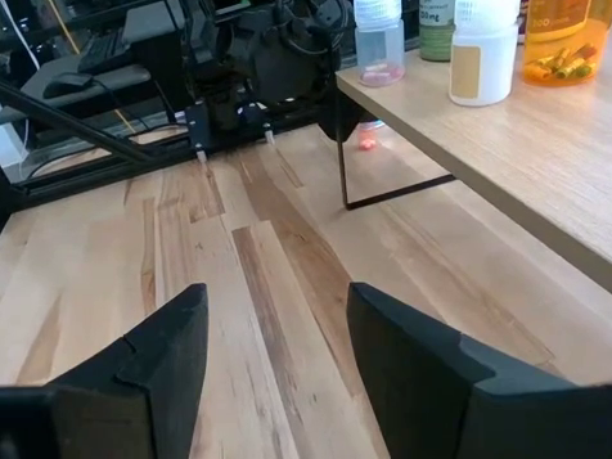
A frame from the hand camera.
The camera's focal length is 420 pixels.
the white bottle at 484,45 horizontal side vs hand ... Right
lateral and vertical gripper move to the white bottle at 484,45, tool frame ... Right: 12.4 centimeters, up: 7.1 centimeters
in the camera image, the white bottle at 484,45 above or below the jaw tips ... Above
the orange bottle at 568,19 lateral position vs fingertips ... Right: 17.2 centimeters
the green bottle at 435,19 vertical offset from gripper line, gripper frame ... Up: 9.3 centimeters
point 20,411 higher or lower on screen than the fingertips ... Lower
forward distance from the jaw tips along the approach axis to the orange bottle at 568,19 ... 16.6 centimeters
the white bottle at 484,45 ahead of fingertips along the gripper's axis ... 15.9 centimeters
